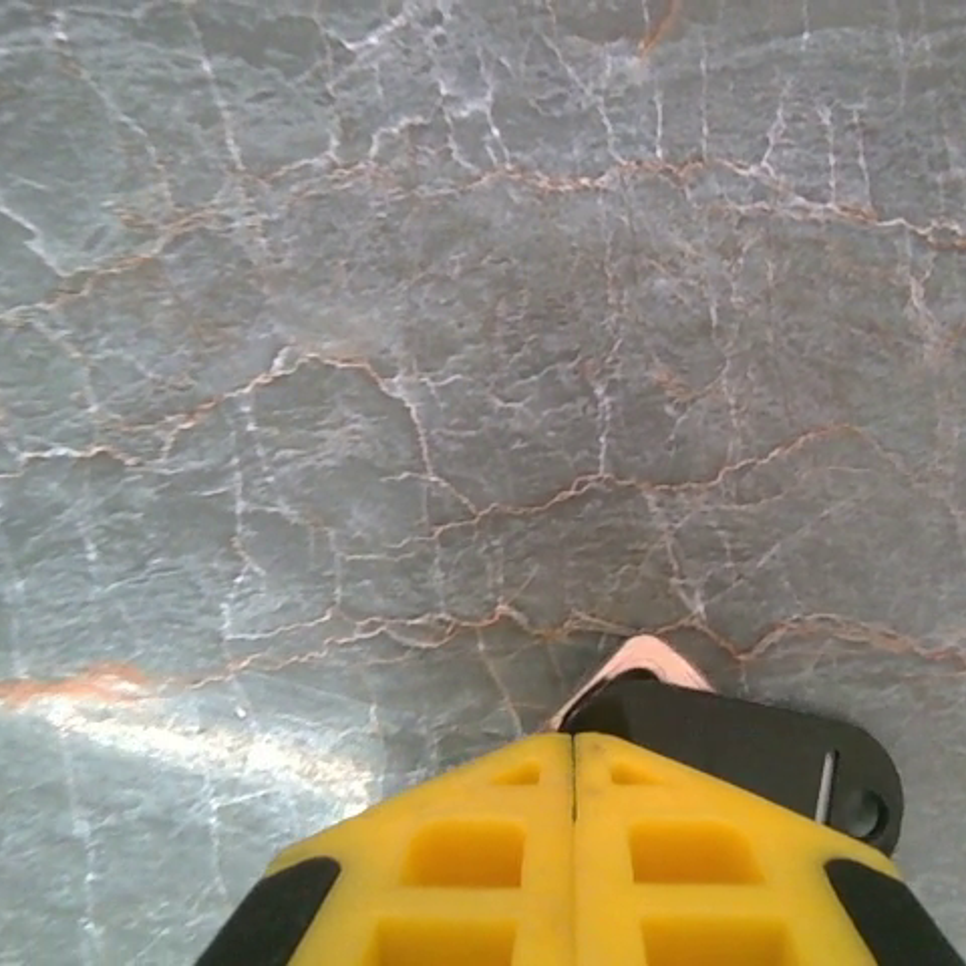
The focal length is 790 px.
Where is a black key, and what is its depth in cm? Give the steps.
Location: (733, 741)
Endpoints: (599, 686), (902, 800)
Apparent size = √((902 − 599)² + (800 − 686)²) = 324 px
True size ≈ 4.3 cm
Distance = focal length × true size / apparent size = 790 × 4.3 / 324 = 10.5 cm
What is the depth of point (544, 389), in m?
0.104
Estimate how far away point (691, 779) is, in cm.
7.7
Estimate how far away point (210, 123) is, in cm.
10.1
